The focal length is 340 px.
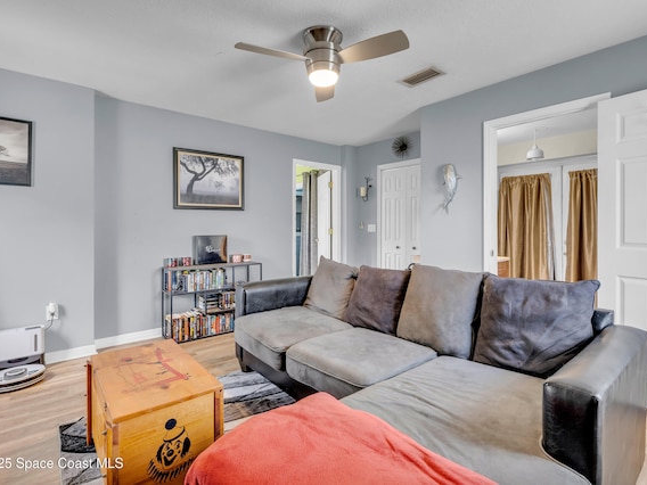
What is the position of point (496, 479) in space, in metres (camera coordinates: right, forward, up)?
(0.47, 0.93, -0.65)

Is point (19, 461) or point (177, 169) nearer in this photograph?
point (19, 461)

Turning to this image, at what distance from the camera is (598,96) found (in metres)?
2.50

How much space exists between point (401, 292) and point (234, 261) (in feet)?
8.65

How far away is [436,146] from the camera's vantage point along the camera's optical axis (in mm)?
3601

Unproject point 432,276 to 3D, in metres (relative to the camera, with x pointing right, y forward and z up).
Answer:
(0.67, 2.11, -0.21)

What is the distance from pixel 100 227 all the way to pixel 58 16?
6.43ft

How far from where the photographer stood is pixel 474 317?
191 cm

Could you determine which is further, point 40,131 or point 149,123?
point 149,123

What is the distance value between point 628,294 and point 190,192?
164 inches

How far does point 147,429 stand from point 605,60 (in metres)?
3.62

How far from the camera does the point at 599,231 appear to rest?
2432 mm

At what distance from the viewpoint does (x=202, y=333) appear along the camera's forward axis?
384 centimetres

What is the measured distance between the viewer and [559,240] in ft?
15.8

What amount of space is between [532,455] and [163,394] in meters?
1.36

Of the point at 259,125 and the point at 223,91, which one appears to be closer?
the point at 223,91

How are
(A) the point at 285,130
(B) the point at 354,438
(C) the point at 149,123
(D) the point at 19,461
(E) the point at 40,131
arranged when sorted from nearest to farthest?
(B) the point at 354,438 → (D) the point at 19,461 → (E) the point at 40,131 → (C) the point at 149,123 → (A) the point at 285,130

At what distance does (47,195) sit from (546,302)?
12.7ft

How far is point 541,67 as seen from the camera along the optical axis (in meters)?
2.79

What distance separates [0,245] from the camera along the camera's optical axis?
9.66ft

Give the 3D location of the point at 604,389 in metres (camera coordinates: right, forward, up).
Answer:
(0.82, 0.98, -0.43)

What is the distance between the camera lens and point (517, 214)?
5.20m

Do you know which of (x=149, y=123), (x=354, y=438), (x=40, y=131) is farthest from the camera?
(x=149, y=123)
